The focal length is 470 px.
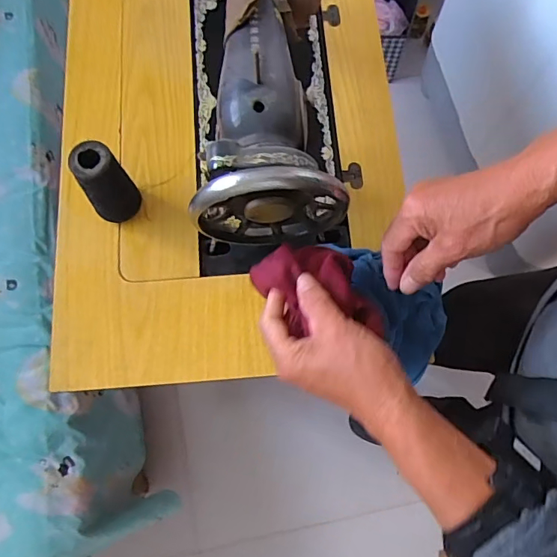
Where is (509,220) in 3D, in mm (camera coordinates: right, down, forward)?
(172, -43, 354)

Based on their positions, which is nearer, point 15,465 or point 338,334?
point 338,334

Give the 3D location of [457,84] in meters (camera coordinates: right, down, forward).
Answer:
(0.460, -0.497, 1.218)

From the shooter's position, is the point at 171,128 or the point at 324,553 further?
the point at 324,553

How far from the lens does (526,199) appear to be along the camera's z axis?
13.62 inches

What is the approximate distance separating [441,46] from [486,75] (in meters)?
0.243

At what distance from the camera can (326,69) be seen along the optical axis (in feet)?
2.074

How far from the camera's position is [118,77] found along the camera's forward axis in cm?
63.1

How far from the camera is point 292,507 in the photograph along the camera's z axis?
1182 mm

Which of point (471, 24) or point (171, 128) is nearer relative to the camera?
point (171, 128)

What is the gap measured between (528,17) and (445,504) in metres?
0.966

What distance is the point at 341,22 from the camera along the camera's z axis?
0.653 meters

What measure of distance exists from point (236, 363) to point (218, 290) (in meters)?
0.086

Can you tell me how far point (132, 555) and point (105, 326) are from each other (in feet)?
2.816

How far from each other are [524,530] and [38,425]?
28.97 inches

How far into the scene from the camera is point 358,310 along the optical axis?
41.3 cm

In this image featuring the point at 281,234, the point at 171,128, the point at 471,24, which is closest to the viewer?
the point at 281,234

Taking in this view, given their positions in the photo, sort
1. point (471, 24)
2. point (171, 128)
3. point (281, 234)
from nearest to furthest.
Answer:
point (281, 234) < point (171, 128) < point (471, 24)

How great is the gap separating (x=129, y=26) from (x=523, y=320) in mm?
713

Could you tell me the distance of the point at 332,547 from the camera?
1159mm

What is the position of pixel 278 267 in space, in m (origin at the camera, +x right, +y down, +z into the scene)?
(0.000, -0.010, 0.420)

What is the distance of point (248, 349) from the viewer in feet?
1.743

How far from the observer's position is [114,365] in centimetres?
52.3
